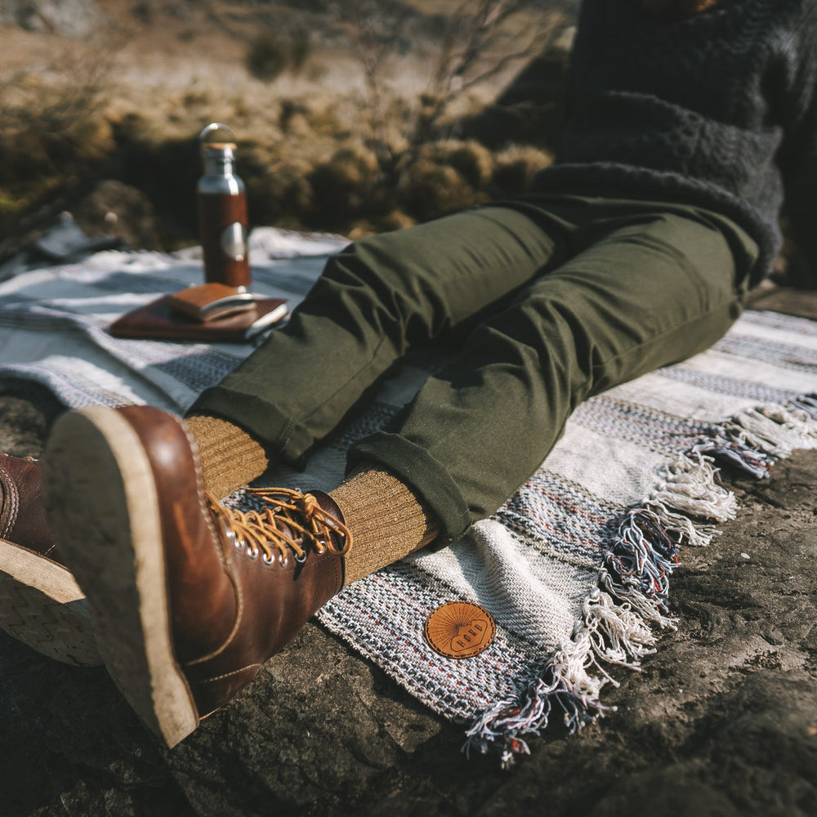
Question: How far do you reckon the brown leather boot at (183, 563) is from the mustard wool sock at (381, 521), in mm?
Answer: Roughly 234 mm.

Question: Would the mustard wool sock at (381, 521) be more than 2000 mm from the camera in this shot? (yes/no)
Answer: No.

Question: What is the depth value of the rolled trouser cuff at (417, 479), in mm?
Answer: Roughly 905 mm from the viewpoint.

